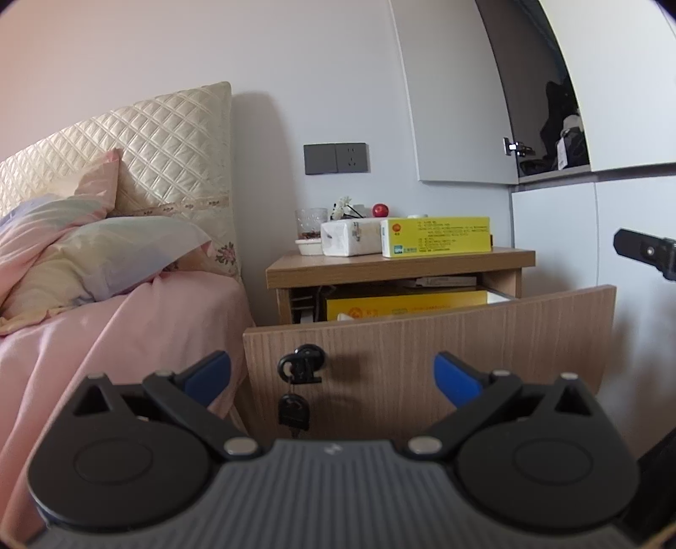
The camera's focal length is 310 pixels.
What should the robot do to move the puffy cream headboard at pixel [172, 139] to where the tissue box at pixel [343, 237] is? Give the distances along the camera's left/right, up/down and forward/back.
41.0 centimeters right / 27.6 centimeters down / 14.6 centimeters back
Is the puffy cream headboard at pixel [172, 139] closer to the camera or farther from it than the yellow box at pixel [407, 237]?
Farther
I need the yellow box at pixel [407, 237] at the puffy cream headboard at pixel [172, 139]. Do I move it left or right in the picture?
Left
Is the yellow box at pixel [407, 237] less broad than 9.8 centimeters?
Yes
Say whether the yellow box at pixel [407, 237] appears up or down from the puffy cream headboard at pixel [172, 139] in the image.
Down
